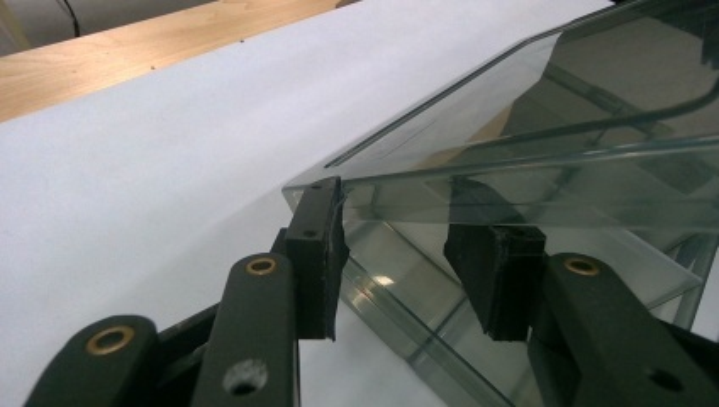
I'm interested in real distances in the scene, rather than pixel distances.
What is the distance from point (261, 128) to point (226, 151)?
0.028 m

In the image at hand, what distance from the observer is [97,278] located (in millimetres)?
156

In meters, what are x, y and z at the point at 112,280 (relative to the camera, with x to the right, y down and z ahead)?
(-0.106, 0.033, 0.156)

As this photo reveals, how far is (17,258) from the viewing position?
0.517 feet

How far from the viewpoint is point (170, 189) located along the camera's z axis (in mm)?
189

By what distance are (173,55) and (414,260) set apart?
25.4cm

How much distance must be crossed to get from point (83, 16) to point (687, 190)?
1.771 metres

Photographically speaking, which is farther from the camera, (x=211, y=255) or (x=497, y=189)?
(x=211, y=255)

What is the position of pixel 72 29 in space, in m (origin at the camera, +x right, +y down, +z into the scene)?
(-0.984, -0.596, 1.249)

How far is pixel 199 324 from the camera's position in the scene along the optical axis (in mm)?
69

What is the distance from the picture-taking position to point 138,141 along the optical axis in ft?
0.673

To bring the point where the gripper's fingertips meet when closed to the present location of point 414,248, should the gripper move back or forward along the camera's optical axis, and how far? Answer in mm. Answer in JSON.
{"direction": "forward", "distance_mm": 73}

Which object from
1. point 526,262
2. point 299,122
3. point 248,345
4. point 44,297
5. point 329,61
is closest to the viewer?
point 248,345

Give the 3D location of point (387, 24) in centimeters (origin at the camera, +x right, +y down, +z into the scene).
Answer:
(2.4, -15.8, 32.2)

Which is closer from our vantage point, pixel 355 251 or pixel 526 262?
pixel 526 262

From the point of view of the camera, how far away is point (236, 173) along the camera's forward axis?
20.1 cm

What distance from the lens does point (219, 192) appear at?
0.191 m

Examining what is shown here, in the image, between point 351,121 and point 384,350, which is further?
point 351,121

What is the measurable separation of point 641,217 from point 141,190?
0.662ft

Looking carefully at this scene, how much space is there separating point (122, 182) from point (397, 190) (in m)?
0.157

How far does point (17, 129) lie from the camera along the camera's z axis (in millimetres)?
200

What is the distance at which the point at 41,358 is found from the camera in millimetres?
136

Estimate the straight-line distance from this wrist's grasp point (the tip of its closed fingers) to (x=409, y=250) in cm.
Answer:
7.7

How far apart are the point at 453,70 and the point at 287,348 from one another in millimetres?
284

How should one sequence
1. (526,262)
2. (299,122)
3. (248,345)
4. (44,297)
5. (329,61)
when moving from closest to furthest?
(248,345), (526,262), (44,297), (299,122), (329,61)

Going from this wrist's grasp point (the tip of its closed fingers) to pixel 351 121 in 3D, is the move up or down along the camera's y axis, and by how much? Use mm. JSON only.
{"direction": "up", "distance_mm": 55}

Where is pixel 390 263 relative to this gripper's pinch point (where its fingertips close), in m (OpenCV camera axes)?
(0.005, 0.027, 0.067)
